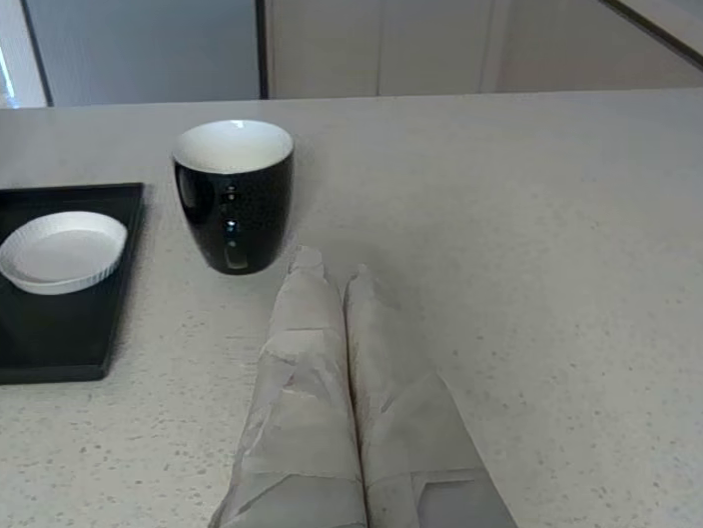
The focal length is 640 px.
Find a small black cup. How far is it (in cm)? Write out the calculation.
Pixel: (231, 155)
Edge pixels: (233, 120), (233, 273)
Apparent size = 273 − 120 = 153 px
Physical size ≈ 12.3 cm
Depth = focal length × physical size ÷ apparent size = 640 × 12.3 ÷ 153 = 51.5 cm
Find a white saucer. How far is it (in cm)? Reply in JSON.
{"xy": [58, 255], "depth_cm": 51.2}
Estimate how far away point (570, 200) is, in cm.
57.6
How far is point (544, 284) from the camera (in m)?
0.490
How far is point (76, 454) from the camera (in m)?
0.378
